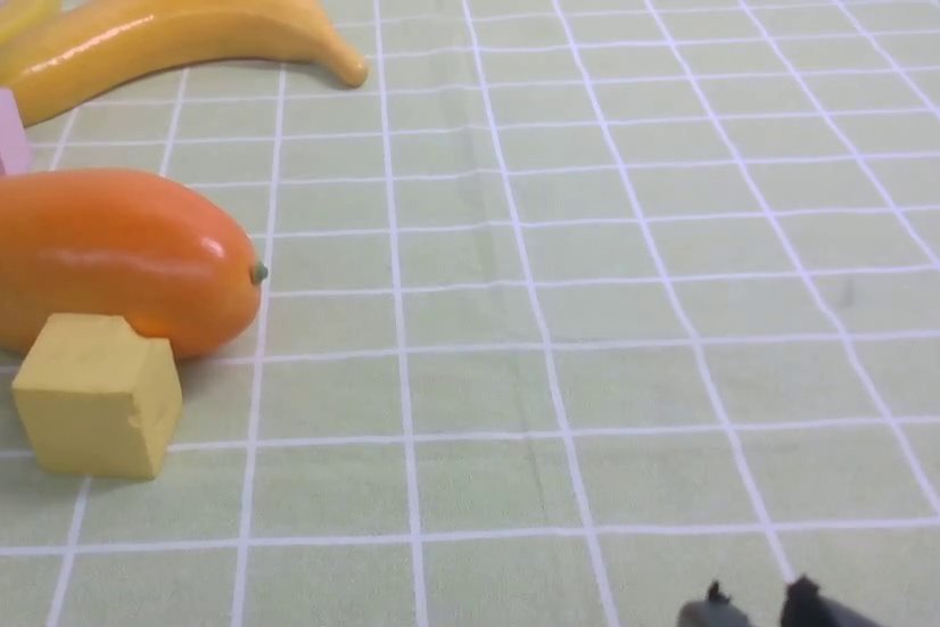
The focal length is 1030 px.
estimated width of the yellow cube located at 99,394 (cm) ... 5.1
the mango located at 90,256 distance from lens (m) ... 0.307
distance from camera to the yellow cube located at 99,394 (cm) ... 28.6
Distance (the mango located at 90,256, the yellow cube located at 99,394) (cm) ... 4.7
